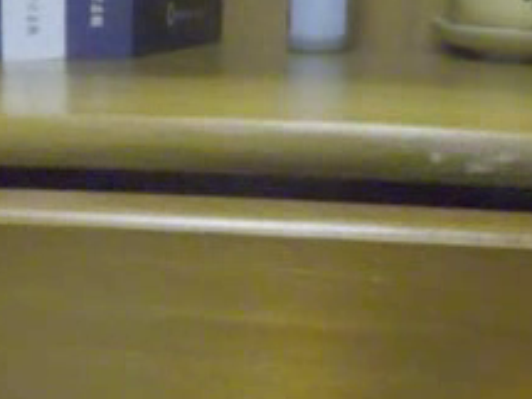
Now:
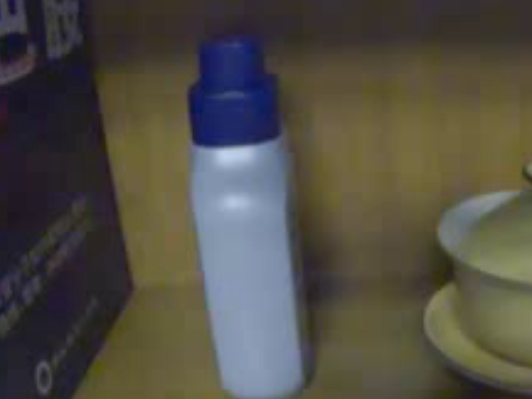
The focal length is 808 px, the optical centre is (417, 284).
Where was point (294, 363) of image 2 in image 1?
[341, 26]
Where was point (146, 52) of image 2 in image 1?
out of view
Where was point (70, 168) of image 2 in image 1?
out of view
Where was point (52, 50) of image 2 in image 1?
out of view
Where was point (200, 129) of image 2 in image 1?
out of view
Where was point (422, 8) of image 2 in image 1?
out of view
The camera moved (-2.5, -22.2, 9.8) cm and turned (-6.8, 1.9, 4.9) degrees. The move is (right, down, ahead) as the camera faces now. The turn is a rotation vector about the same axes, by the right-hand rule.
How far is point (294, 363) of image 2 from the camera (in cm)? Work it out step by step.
Same point in image 1: (341, 26)
Lens distortion: too large to triangulate
Estimated depth ≈ 26.6 cm
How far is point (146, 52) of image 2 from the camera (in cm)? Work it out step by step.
Same point in image 1: out of view, so can't triangulate
Estimated depth ≈ 29.9 cm
